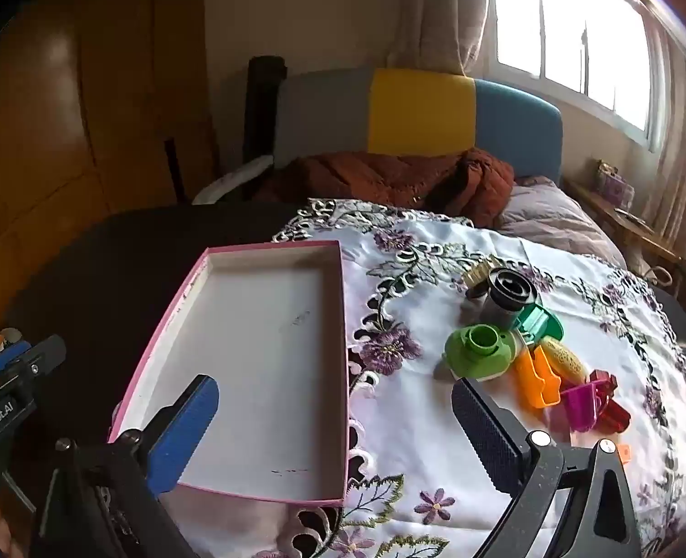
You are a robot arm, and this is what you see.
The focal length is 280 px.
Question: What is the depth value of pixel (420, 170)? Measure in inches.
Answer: 29.4 in

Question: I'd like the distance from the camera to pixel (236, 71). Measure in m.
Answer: 1.070 m

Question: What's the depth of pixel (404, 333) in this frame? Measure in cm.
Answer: 27.4 cm

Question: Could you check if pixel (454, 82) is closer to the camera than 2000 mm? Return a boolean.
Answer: true

